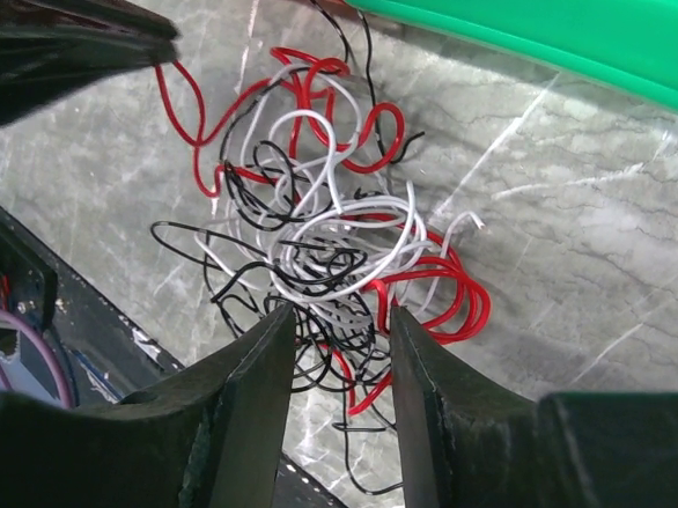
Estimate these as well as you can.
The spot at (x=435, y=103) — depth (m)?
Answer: 0.170 m
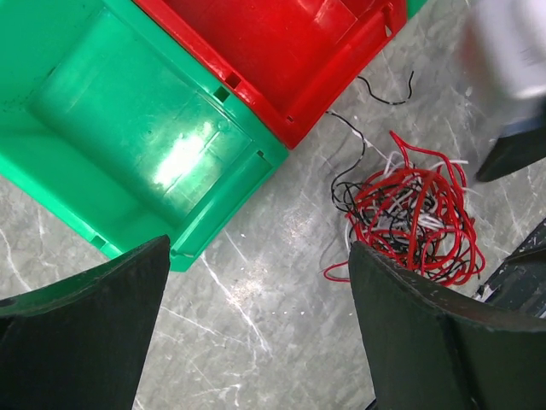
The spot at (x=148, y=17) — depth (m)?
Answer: 0.174 m
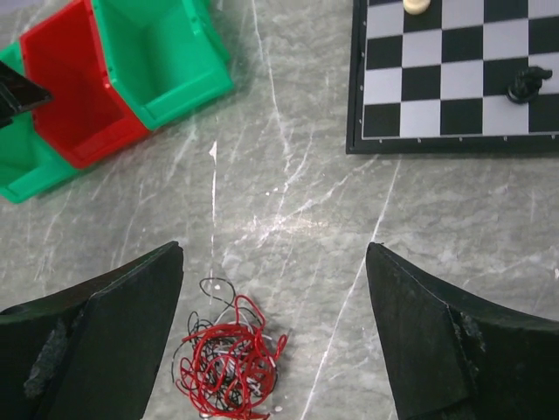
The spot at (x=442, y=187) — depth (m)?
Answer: 0.330 m
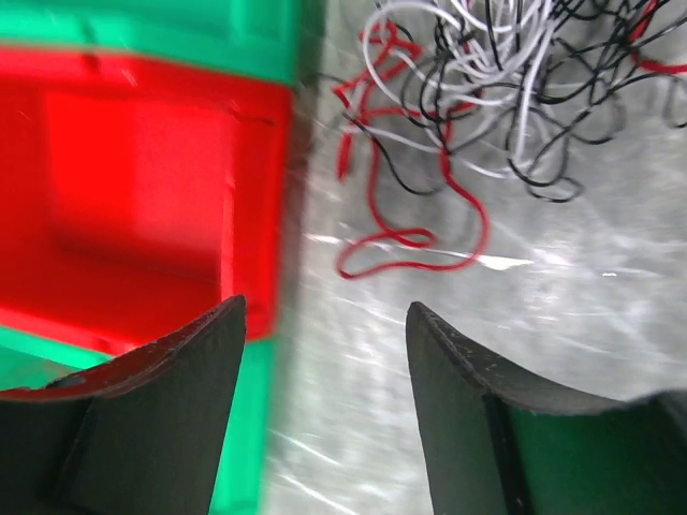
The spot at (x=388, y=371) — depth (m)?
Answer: 0.235 m
